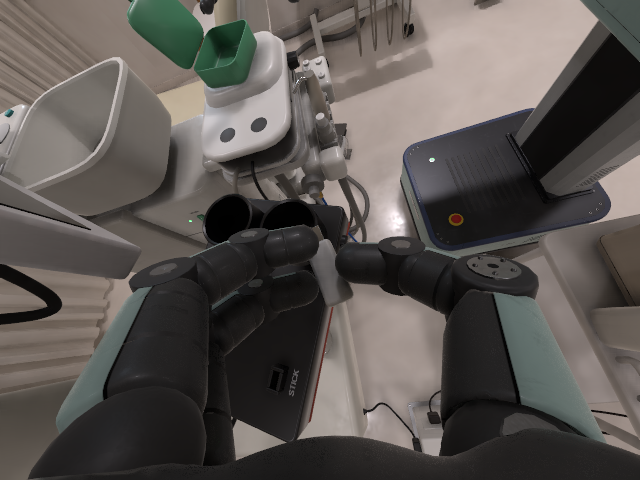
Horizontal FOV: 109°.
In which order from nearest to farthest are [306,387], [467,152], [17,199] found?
[17,199] → [306,387] → [467,152]

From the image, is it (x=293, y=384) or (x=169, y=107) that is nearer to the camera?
(x=293, y=384)

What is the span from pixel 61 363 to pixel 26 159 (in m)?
1.431

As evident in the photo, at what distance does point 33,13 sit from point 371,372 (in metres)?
2.949

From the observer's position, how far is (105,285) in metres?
1.489

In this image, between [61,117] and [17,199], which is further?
[61,117]

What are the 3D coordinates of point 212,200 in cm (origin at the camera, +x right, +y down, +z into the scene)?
(-25.0, -9.2, 52.9)

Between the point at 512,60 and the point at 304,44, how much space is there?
1.344 meters

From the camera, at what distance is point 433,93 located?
1317 millimetres

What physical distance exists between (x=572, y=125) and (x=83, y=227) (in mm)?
994

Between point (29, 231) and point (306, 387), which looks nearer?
point (29, 231)

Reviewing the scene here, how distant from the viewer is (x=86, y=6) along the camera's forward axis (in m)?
1.543

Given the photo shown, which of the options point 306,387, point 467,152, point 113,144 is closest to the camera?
point 306,387

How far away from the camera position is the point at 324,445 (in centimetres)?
3.3

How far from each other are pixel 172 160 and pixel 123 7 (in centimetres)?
201.2

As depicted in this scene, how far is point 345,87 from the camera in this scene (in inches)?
59.70

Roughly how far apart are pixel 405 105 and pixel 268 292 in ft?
5.130

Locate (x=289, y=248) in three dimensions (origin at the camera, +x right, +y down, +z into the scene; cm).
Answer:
(-1.6, 0.4, 11.7)

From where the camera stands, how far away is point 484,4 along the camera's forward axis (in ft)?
4.626

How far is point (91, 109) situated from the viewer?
526 millimetres

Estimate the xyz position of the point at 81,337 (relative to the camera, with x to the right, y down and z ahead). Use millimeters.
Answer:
(-1385, 566, 1324)

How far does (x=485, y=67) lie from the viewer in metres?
1.276

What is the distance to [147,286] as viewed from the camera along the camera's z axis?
0.079 m
